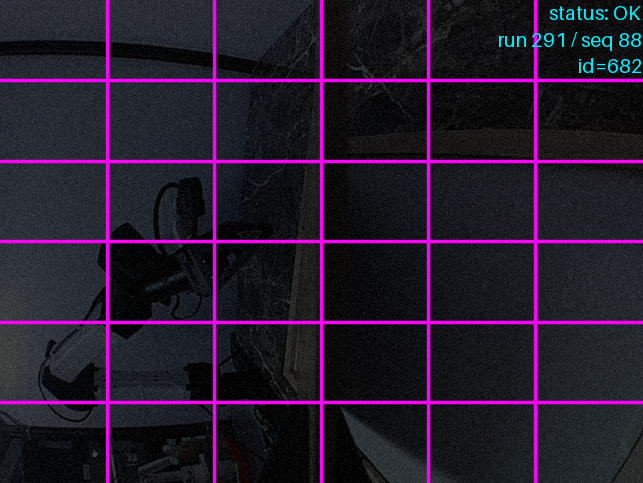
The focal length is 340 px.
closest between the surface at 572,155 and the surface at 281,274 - The surface at 572,155.
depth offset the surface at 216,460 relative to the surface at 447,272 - 32.3 in.
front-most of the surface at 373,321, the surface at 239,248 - The surface at 373,321.
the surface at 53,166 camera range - 25.9 in.
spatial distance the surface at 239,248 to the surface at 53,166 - 24.5 in.
